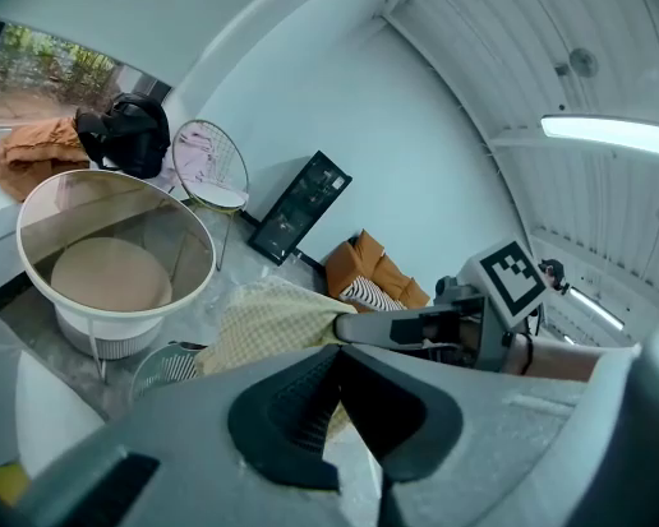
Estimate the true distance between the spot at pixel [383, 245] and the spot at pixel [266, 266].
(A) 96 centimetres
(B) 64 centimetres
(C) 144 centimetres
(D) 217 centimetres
C
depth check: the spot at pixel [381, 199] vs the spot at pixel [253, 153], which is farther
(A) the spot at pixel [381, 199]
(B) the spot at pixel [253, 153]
A
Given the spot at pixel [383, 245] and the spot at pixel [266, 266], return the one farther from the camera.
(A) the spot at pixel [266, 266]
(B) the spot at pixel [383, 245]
B
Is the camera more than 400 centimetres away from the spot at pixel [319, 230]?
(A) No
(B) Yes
A
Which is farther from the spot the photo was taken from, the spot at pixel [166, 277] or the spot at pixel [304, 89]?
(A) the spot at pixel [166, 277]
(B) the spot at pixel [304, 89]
B
